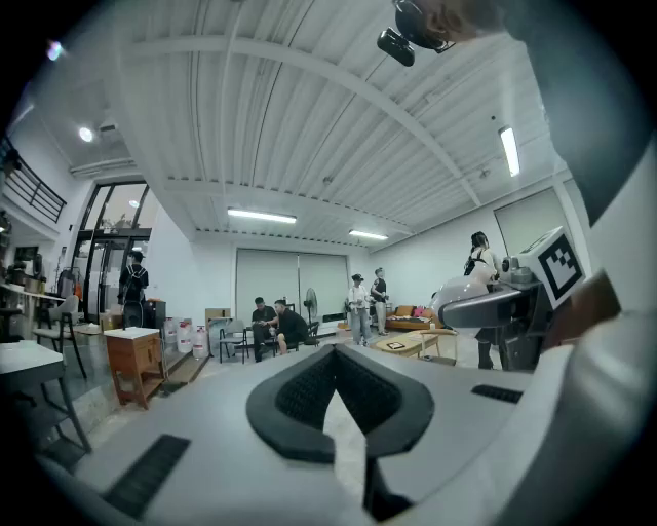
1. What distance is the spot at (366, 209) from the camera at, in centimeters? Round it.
Around 310 centimeters
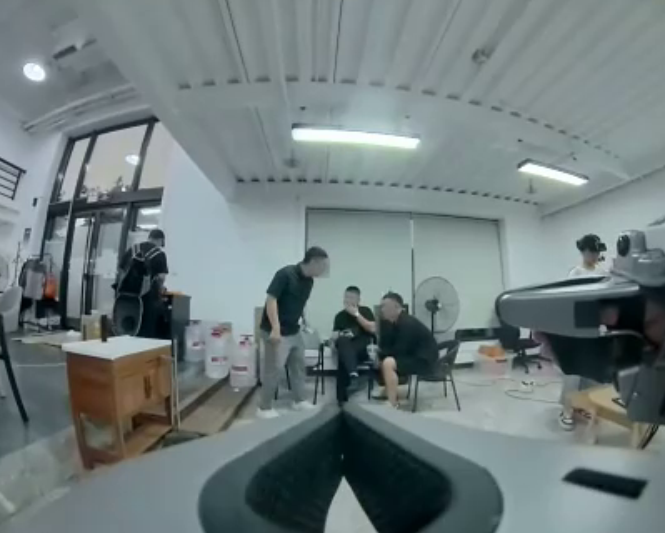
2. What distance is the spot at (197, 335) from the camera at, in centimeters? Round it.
Around 288 centimeters
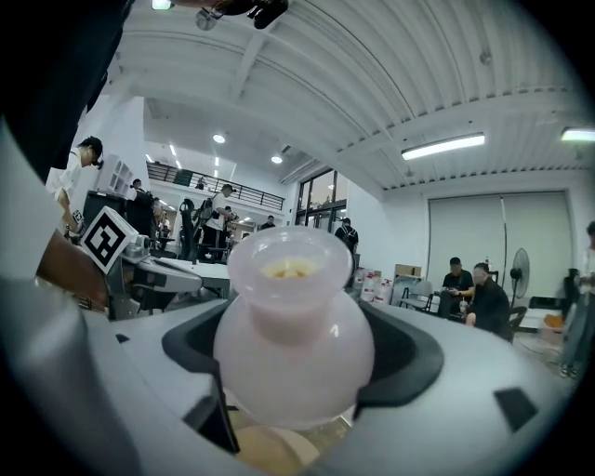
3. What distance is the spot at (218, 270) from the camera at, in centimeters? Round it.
Around 118 centimeters
